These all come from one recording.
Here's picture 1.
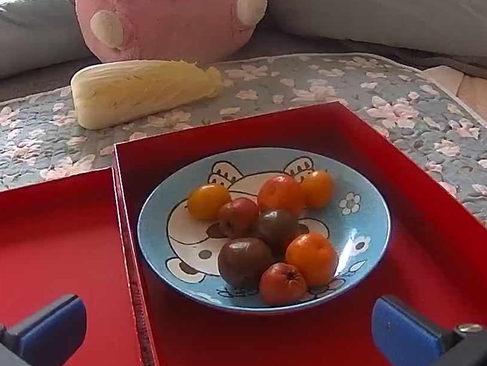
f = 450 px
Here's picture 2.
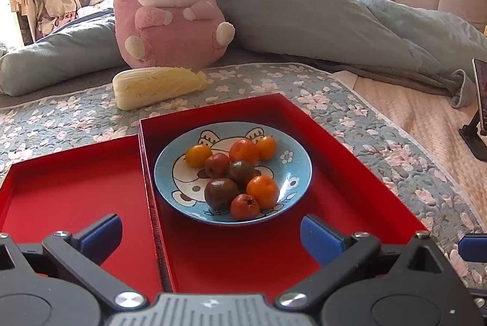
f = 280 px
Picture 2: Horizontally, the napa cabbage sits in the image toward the left.
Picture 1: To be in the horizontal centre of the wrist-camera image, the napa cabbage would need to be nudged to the right.
